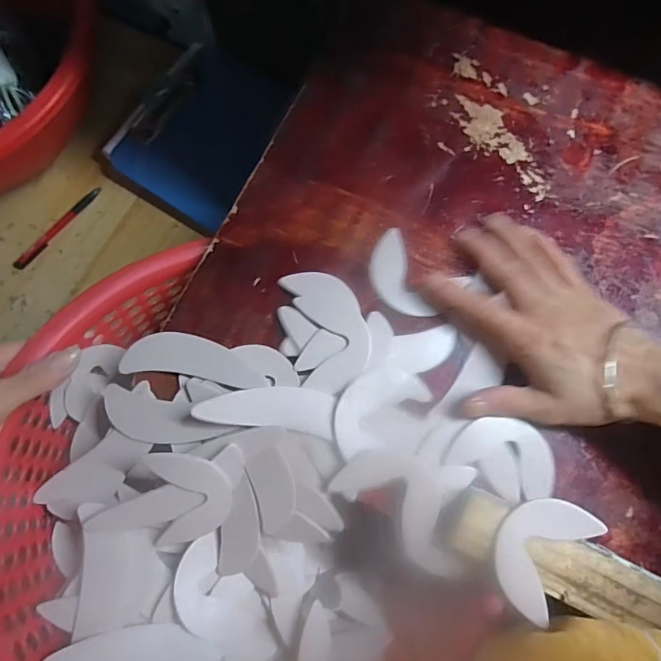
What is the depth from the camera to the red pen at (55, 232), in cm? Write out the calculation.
Opposite edges: (15, 268), (101, 188)
True size across the view ≈ 14.4 cm
Apparent size = √((101 - 15)² + (268 - 188)²) = 117 px
Focal length ≈ 460 px
Distance from the camera = focal length × true size / apparent size = 460 × 14.4 / 117 = 56.6 cm
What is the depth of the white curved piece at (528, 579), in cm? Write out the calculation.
Opposite edges: (583, 509), (517, 612)
True size across the view ≈ 6.9 cm
Apparent size = √((583 - 517)² + (612 - 509)²) = 122 px
Distance from the camera = focal length × true size / apparent size = 460 × 6.9 / 122 = 26.0 cm
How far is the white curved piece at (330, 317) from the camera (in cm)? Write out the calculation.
Opposite edges: (310, 271), (334, 393)
True size across the view ≈ 8.2 cm
Apparent size = √((334 - 310)² + (393 - 271)²) = 124 px
Distance from the camera = focal length × true size / apparent size = 460 × 8.2 / 124 = 30.4 cm
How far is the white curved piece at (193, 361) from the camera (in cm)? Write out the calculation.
Opposite edges: (119, 363), (268, 383)
True size across the view ≈ 9.7 cm
Apparent size = √((268 - 119)² + (383 - 363)²) = 150 px
Distance from the camera = focal length × true size / apparent size = 460 × 9.7 / 150 = 29.7 cm
